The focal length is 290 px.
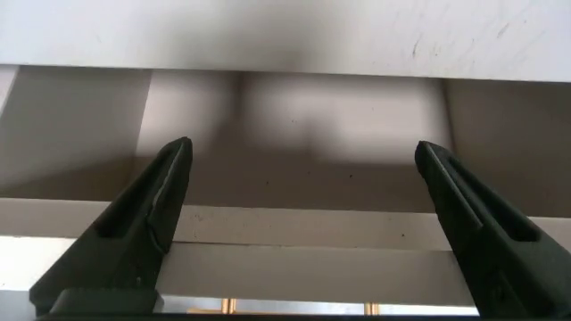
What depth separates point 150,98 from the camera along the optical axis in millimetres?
296

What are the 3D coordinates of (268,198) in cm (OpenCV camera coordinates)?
(-1.5, 3.5, 27.2)

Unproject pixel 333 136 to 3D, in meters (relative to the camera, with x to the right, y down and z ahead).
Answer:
(0.049, -0.024, 0.292)

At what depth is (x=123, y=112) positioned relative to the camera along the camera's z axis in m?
0.266

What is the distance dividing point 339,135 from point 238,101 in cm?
10.7

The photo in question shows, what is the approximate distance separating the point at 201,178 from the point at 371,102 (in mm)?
189

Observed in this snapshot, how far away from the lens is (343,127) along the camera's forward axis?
0.295 metres

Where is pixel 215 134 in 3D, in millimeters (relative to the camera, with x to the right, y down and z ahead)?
(-67, -25, 284)

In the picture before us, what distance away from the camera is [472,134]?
0.882ft

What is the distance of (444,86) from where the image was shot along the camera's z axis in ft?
1.009

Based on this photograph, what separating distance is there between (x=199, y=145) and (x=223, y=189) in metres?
0.050

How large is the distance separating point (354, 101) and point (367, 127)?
3.1 centimetres

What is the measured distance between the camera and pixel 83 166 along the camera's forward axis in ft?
0.752

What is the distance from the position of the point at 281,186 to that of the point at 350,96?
0.120 meters

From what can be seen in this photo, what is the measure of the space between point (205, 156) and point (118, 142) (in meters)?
0.077

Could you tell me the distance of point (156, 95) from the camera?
0.970ft

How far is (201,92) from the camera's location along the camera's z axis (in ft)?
0.965

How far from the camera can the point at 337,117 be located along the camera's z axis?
298mm
